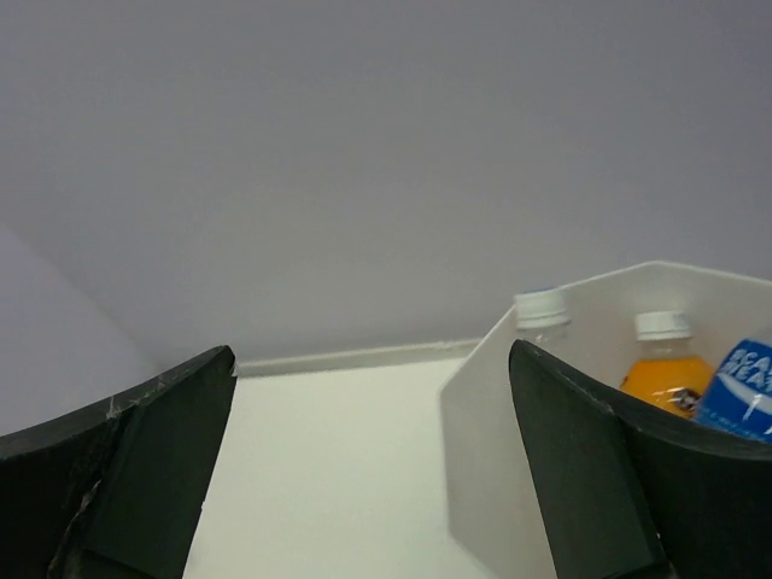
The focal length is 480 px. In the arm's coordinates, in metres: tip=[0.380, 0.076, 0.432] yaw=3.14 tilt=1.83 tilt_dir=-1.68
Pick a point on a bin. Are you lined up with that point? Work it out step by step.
Bin: pixel (495, 515)
Going straight down, the gripper lands at: (486, 553)
Gap right in the picture ≈ 0.006 m
Gap up in the picture ≈ 0.023 m
Picture right, in the arm's axes = (cos(yaw), sin(yaw)) = (cos(3.14), sin(3.14)) = (-1.000, 0.002)
Picture up, in the arm's axes = (-sin(yaw), cos(yaw)) = (-0.002, -1.000)
Move = gap right * picture right + gap up * picture up = 0.006 * (-1.000, 0.002) + 0.023 * (-0.002, -1.000) = (-0.006, -0.023) m
Target = tip + move = (0.380, 0.076) + (-0.006, -0.023) = (0.374, 0.053) m
Length of the move = sqrt((-0.006)^2 + (-0.023)^2) = 0.024 m
Lined up (within 0.02 m)? 0.024 >= 0.02, so no
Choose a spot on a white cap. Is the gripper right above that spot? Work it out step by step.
White cap: pixel (668, 325)
Going straight down, the gripper lands at: (486, 553)
Gap right in the picture ≈ 0.135 m
Gap up in the picture ≈ 0.119 m
Picture right, in the arm's axes = (cos(yaw), sin(yaw)) = (cos(3.14), sin(3.14)) = (-1.000, 0.002)
Picture up, in the arm's axes = (-sin(yaw), cos(yaw)) = (-0.002, -1.000)
Move = gap right * picture right + gap up * picture up = 0.135 * (-1.000, 0.002) + 0.119 * (-0.002, -1.000) = (-0.135, -0.119) m
Target = tip + move = (0.380, 0.076) + (-0.135, -0.119) = (0.245, -0.043) m
Length of the move = sqrt((-0.135)^2 + (-0.119)^2) = 0.180 m
Lined up (within 0.02 m)? 0.180 >= 0.02, so no
